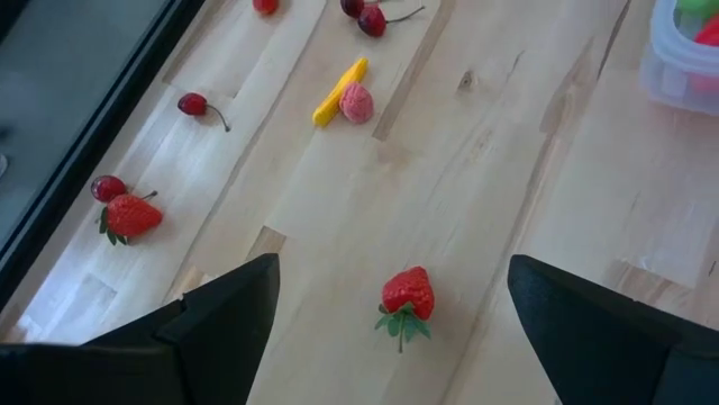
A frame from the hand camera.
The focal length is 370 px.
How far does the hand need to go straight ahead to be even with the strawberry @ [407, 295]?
approx. 8.5 cm
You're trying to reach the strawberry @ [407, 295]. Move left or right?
right
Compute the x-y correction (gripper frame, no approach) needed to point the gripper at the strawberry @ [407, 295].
right: 1.6 cm, down: 6.6 cm
